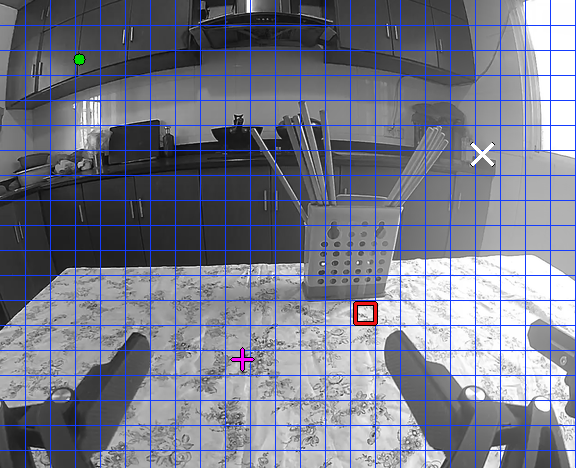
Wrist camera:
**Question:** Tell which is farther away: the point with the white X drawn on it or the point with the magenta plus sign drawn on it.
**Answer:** The point with the white X drawn on it.

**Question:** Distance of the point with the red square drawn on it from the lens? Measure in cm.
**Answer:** About 37.6 centimetres.

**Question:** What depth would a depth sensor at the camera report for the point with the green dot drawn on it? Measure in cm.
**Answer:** About 126.2 centimetres.

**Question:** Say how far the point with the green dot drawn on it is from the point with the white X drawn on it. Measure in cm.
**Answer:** About 290.6 centimetres.

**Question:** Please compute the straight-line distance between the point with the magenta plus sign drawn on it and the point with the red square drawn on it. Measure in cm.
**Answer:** About 18.4 centimetres.

